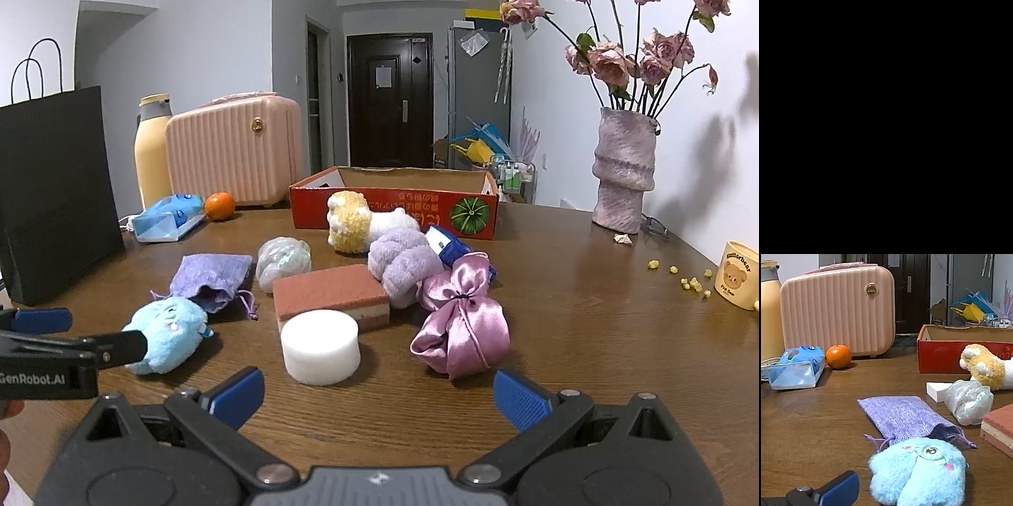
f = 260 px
the yellow-and-white plush lamb near x=995, y=366 range from camera: 40.5cm
farther target (the spot at x=918, y=295, the brown wooden counter near x=770, y=441): the spot at x=918, y=295
farther from lens, the fluffy blue plush toy near x=918, y=477 or the purple woven drawstring pouch near x=902, y=416: the purple woven drawstring pouch
the spot at x=822, y=388 or the spot at x=919, y=432 in front: the spot at x=919, y=432
the spot at x=889, y=464 observed depth: 21.9cm
estimated depth of the spot at x=885, y=408: 32.2cm
